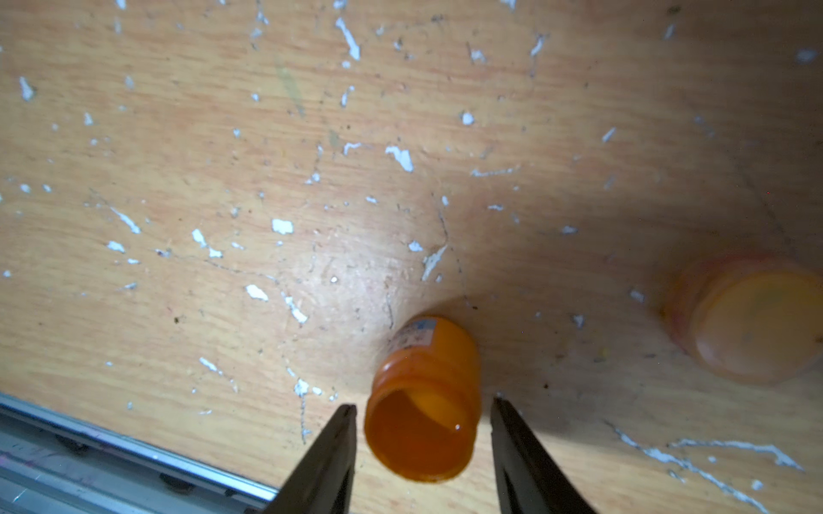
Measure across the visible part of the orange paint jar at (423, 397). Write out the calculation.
True span ≈ 3.1 cm
Endpoints: (372, 386), (480, 410)
Apparent span = √((480 - 372)² + (410 - 386)²) = 111 px
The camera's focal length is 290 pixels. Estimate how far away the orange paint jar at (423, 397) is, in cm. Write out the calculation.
Distance = focal length · true span / apparent span = 290 · 3.1 / 111 = 8.1 cm
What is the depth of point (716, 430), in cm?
9.4
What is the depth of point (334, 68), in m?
0.088
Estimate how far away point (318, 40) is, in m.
0.087
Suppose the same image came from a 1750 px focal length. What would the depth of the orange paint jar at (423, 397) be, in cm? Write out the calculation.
Distance = focal length · true span / apparent span = 1750 · 3.1 / 111 = 48.9 cm
